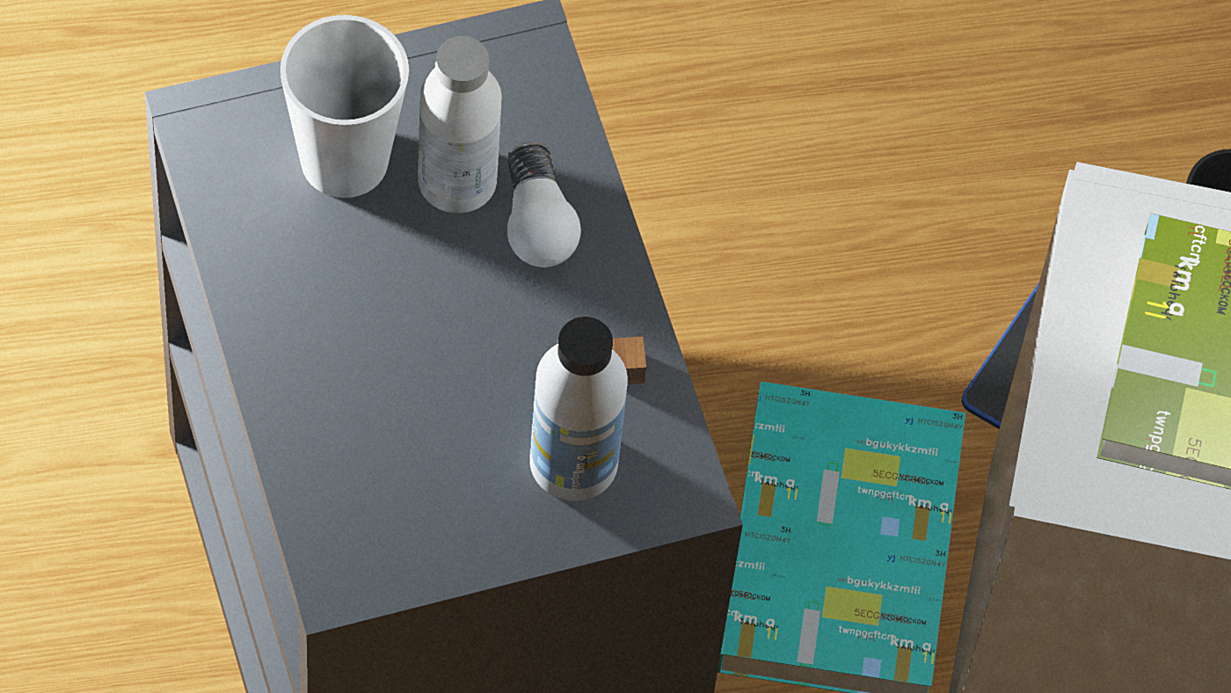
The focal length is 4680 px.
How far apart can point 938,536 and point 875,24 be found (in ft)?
1.394

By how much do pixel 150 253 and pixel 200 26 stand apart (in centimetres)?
18.8

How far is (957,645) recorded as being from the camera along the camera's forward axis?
3126mm

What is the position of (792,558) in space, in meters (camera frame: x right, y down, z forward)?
(0.118, 0.142, 3.126)

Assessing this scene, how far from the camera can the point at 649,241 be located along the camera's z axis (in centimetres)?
327.0

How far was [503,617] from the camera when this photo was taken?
8.817 feet

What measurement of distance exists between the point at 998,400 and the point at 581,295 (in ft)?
1.831

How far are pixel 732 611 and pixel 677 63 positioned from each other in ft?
1.462

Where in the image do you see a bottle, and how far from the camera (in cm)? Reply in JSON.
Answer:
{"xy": [579, 412], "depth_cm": 258.3}

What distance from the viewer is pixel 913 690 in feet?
10.178

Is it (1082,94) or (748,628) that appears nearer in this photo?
(748,628)

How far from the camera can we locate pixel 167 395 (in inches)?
123.19

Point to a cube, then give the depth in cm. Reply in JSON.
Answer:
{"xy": [631, 357], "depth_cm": 269.8}

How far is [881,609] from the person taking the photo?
3.111 meters

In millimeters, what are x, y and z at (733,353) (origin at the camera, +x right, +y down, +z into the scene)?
(82, 5, 3232)

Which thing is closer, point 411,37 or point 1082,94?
point 411,37

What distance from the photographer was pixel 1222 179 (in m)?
3.240

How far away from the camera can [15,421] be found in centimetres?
317.9

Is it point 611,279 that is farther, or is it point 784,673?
point 784,673
